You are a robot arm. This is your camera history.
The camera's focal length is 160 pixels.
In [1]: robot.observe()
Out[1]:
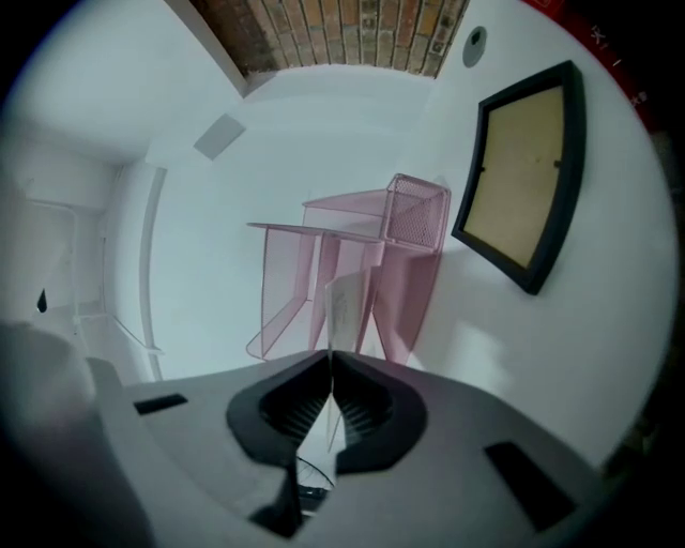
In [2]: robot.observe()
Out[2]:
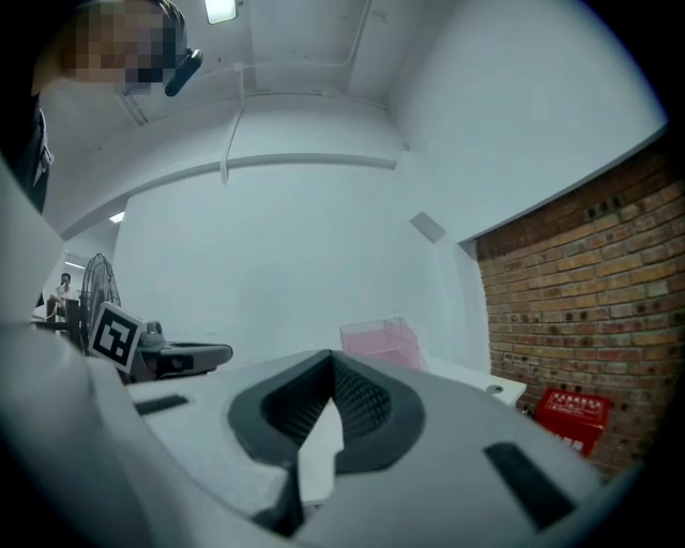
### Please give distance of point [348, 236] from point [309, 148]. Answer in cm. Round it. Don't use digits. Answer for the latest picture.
sixty-eight centimetres

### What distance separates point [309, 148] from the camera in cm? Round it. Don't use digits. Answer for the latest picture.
ninety-one centimetres

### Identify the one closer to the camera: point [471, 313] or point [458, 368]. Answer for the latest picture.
point [458, 368]

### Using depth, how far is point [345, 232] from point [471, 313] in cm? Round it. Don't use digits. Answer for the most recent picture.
eighty-eight centimetres

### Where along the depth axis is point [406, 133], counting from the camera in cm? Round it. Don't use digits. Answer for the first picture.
forty-seven centimetres

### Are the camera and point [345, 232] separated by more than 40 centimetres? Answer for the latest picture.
yes

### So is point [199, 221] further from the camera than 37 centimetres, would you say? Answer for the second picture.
yes

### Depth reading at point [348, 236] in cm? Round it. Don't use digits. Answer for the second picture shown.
ninety centimetres

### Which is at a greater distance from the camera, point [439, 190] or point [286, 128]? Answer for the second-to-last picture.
point [286, 128]

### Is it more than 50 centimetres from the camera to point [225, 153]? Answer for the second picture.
yes

